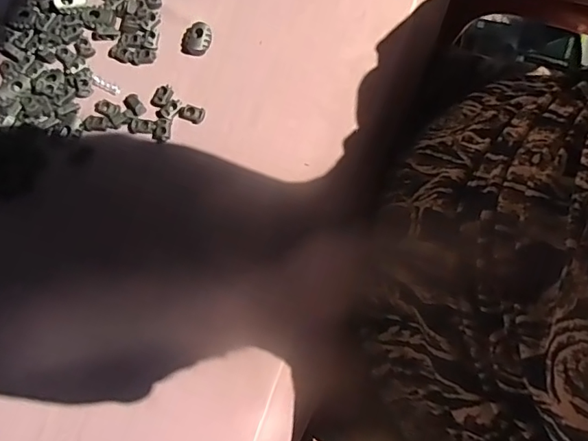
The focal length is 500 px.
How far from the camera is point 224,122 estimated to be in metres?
0.334

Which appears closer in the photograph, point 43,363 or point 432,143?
point 43,363

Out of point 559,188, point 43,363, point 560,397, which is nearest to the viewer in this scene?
point 560,397

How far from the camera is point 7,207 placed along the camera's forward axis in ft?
1.075

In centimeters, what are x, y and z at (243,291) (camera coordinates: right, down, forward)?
(-3.6, 4.9, 35.8)

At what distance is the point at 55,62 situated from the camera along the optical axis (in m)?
0.336

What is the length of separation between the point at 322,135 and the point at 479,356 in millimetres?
165

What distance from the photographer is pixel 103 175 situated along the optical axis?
0.338m

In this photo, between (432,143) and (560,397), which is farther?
(432,143)

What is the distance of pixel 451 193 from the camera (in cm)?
31.2

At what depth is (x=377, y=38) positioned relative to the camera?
0.346m

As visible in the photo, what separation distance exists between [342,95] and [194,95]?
0.336 feet

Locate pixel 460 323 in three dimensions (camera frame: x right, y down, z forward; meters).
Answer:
(0.097, 0.059, 0.302)

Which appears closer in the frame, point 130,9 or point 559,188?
point 559,188

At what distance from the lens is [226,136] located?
333 millimetres

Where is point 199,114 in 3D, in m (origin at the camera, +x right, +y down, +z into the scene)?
(-0.065, -0.073, 0.333)

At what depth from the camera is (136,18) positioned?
0.341 m

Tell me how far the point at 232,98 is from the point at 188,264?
11.9cm

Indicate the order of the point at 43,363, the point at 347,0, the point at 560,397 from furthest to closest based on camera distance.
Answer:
the point at 347,0 → the point at 43,363 → the point at 560,397

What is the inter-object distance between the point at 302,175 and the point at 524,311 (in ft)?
0.498

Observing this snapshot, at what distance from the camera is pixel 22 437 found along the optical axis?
34.7cm

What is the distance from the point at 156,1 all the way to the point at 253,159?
13.8 cm

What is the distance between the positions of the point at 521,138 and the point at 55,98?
0.301 m
